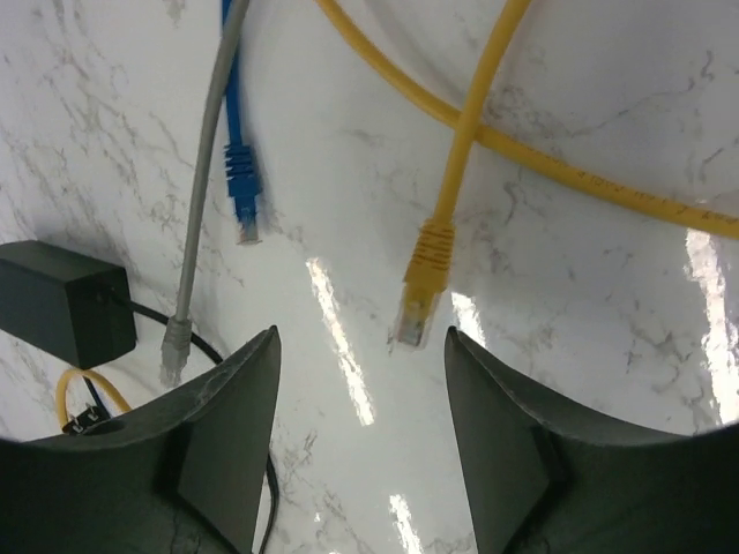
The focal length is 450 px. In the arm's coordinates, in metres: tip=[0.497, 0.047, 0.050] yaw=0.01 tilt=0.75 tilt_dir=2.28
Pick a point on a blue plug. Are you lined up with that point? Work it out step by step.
Blue plug: at (243, 186)
Spot straight below the gripper: (413, 303)
Offset right in the image ≈ -0.076 m
Offset up in the image ≈ 0.044 m
Image right, in the arm's axes = (cos(yaw), sin(yaw)) = (cos(0.01), sin(0.01)) = (1.000, 0.010)
Image up, in the arm's axes = (-sin(yaw), cos(yaw)) = (-0.010, 1.000)
Move = offset right * image right + offset up * image up = -0.076 * (1.000, 0.010) + 0.044 * (-0.010, 1.000) = (-0.076, 0.043) m
Target = tip + move = (0.497, 0.047) + (-0.076, 0.043) = (0.421, 0.090) m
Length of the move = sqrt((-0.076)^2 + 0.043^2) = 0.087 m
Lined up (within 0.02 m)? 0.087 >= 0.02, so no
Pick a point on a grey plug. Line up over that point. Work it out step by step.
Grey plug: at (173, 346)
Spot straight below the gripper: (413, 303)
Offset right in the image ≈ -0.126 m
Offset up in the image ≈ -0.041 m
Image right, in the arm's axes = (cos(yaw), sin(yaw)) = (cos(0.01), sin(0.01)) = (1.000, 0.010)
Image up, in the arm's axes = (-sin(yaw), cos(yaw)) = (-0.010, 1.000)
Move = offset right * image right + offset up * image up = -0.126 * (1.000, 0.010) + (-0.041) * (-0.010, 1.000) = (-0.126, -0.042) m
Target = tip + move = (0.497, 0.047) + (-0.126, -0.042) = (0.371, 0.005) m
Length of the move = sqrt((-0.126)^2 + (-0.042)^2) = 0.133 m
Lined up already (within 0.02 m)? 0.133 >= 0.02, so no
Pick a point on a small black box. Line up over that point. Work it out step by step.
Small black box: at (59, 306)
Spot straight below the gripper: (413, 303)
Offset right in the image ≈ -0.205 m
Offset up in the image ≈ -0.028 m
Image right, in the arm's axes = (cos(yaw), sin(yaw)) = (cos(0.01), sin(0.01)) = (1.000, 0.010)
Image up, in the arm's axes = (-sin(yaw), cos(yaw)) = (-0.010, 1.000)
Move = offset right * image right + offset up * image up = -0.205 * (1.000, 0.010) + (-0.028) * (-0.010, 1.000) = (-0.205, -0.030) m
Target = tip + move = (0.497, 0.047) + (-0.205, -0.030) = (0.292, 0.017) m
Length of the move = sqrt((-0.205)^2 + (-0.030)^2) = 0.207 m
Lined up already (within 0.02 m)? 0.207 >= 0.02, so no
